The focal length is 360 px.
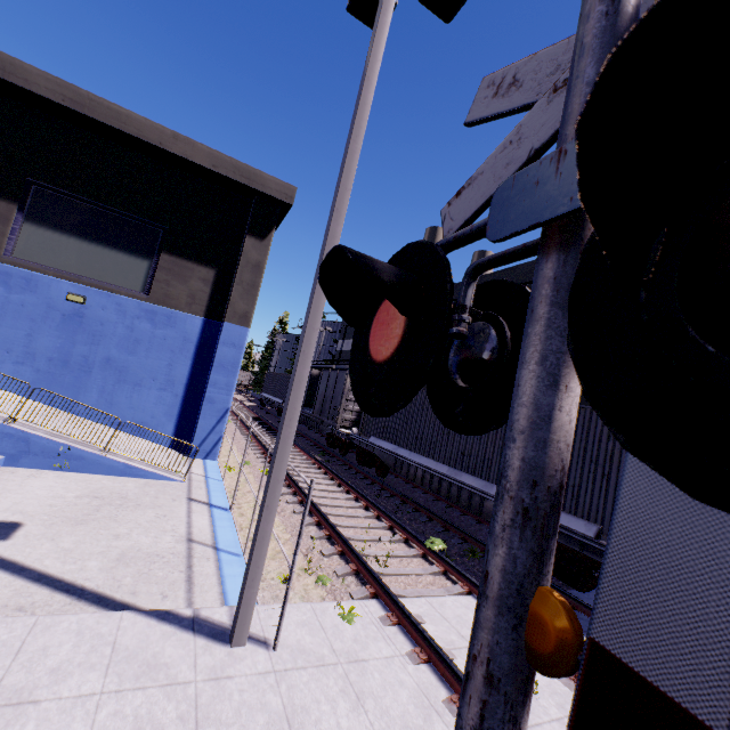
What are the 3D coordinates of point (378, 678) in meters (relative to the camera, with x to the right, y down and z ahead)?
(0.16, 3.72, 4.34)

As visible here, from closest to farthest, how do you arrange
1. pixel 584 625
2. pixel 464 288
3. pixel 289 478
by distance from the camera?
pixel 464 288
pixel 584 625
pixel 289 478

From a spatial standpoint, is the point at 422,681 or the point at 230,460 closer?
the point at 422,681

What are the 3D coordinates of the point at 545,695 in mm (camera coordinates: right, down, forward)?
(2312, 4223, 4668)

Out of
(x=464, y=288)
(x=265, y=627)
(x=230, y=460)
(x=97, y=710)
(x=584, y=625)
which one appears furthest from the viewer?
(x=230, y=460)

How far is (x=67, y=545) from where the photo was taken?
5.87 m

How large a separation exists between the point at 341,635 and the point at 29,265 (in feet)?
45.4

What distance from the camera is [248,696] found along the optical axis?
3.71m

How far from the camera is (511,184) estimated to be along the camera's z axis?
1220mm

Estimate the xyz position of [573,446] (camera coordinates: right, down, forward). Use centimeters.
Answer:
(468, 183, 821)

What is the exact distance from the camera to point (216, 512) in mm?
8531

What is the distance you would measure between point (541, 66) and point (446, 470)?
10968mm

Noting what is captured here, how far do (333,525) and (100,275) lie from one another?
37.1ft

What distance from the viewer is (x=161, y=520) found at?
7.50 metres

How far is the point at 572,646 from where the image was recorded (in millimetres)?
867

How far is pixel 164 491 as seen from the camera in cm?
920

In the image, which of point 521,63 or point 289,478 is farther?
point 289,478

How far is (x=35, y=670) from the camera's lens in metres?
3.49

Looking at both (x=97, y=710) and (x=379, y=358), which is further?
(x=97, y=710)

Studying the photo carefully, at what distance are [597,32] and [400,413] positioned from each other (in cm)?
1395

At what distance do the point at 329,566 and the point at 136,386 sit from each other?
9.70m

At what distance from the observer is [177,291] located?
1321 cm

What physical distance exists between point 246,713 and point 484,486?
7820 mm
